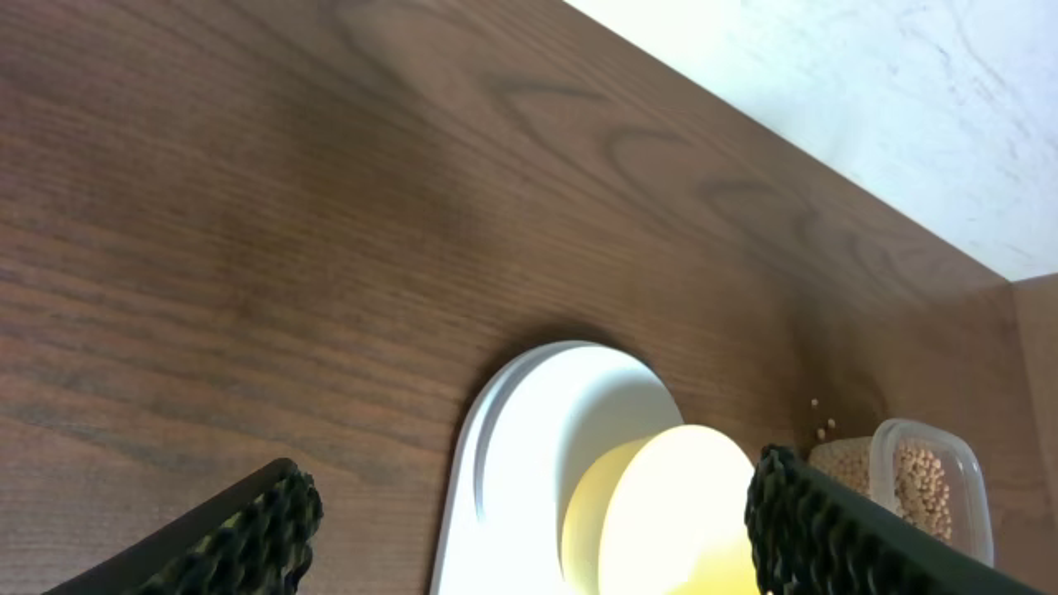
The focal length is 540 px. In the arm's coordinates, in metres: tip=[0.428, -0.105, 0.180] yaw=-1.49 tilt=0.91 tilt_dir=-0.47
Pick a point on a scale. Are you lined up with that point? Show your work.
Scale: pixel (529, 412)
Spot straight below the gripper: (304, 464)
Error right in the picture: about 0.097 m
Error up in the picture: about 0.026 m
Picture right, in the arm's axes = (cos(yaw), sin(yaw)) = (cos(-1.49), sin(-1.49)) = (0.081, -0.997)
Picture up, in the arm's axes = (-sin(yaw), cos(yaw)) = (0.997, 0.081)
Move = error right * picture right + error up * picture up = 0.097 * (0.081, -0.997) + 0.026 * (0.997, 0.081) = (0.034, -0.095) m
New position = tip + move = (0.428, -0.105) + (0.034, -0.095) = (0.462, -0.200) m
Distance to move = sqrt(0.034^2 + (-0.095)^2) = 0.101 m
Lined up (within 0.02 m)? 0.101 >= 0.02, so no
